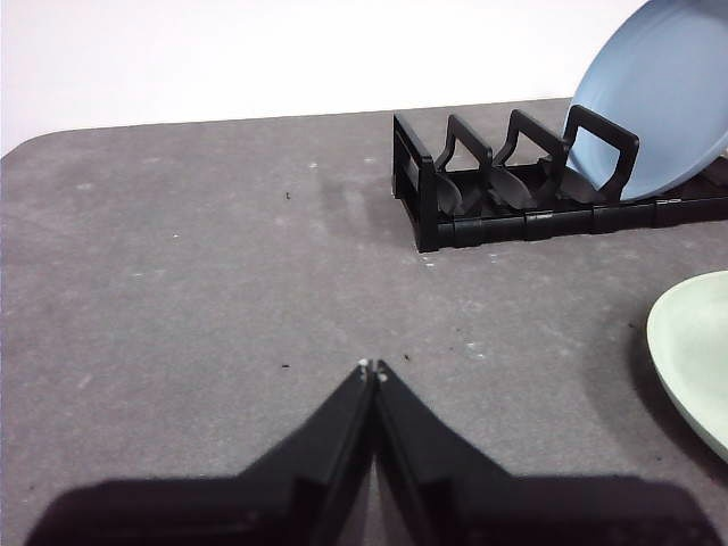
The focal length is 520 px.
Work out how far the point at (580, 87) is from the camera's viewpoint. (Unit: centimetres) 50.7 cm from the camera.
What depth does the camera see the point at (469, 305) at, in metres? 0.355 m.
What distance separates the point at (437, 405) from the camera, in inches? Its depth is about 11.1 in.
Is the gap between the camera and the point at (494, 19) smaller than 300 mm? no
